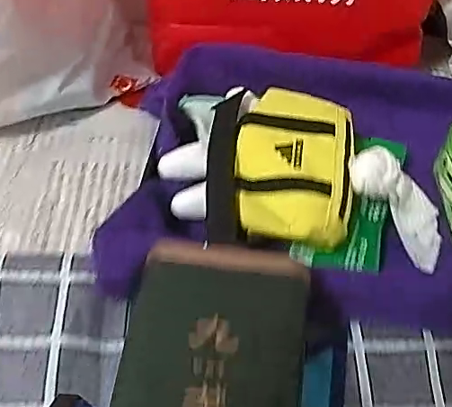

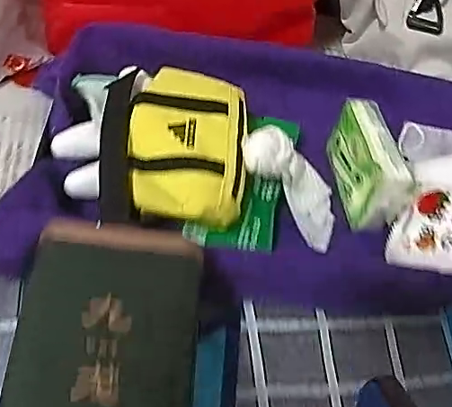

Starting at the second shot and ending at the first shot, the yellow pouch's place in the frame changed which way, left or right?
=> right
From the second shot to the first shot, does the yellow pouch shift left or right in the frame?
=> right
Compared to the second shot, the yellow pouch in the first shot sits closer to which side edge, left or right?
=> right
